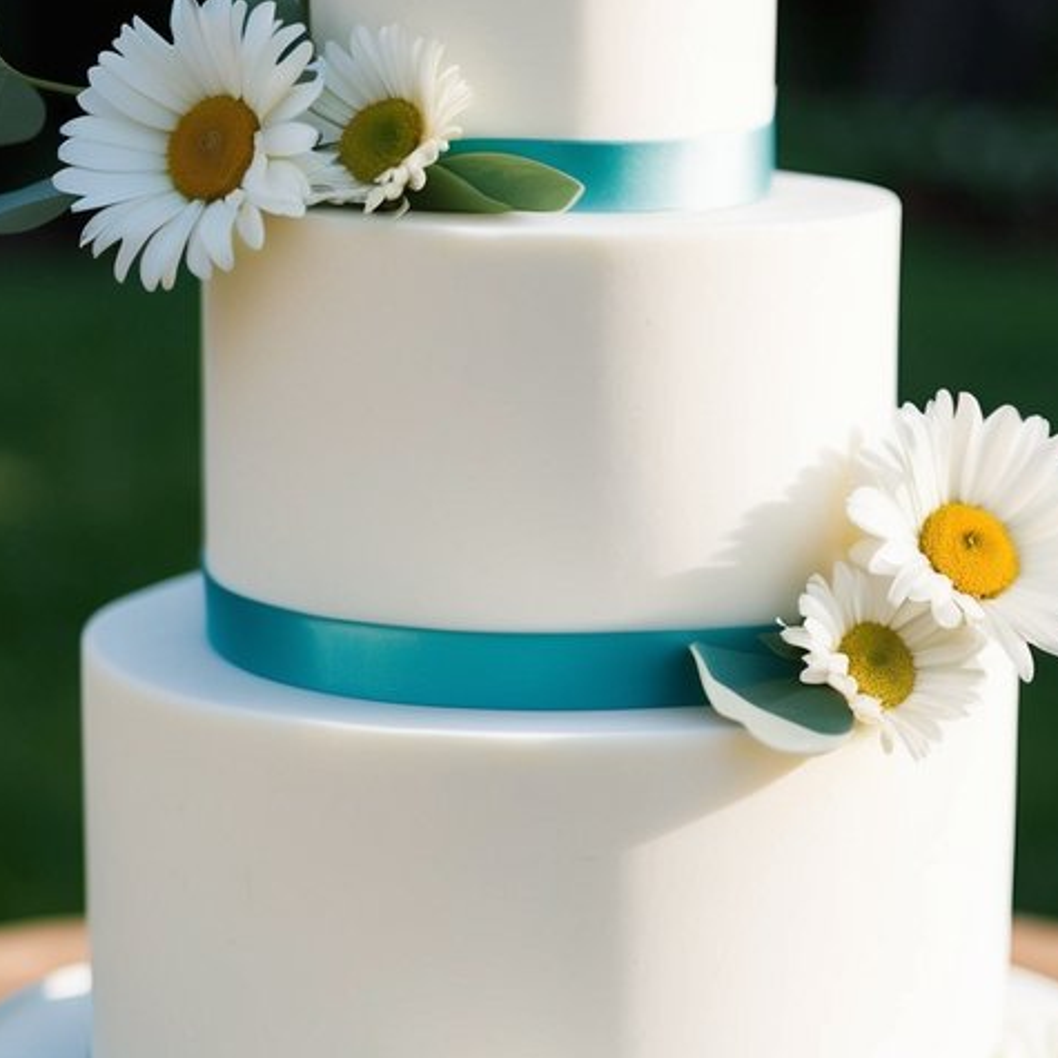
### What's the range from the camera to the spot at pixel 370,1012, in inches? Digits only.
34.4

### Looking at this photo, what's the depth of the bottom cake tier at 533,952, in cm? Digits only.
86.6

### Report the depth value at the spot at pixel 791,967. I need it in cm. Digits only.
88.1

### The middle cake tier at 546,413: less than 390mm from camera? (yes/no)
No

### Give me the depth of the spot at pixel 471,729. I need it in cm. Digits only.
86.4

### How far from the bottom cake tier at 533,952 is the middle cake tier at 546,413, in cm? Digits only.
11.7

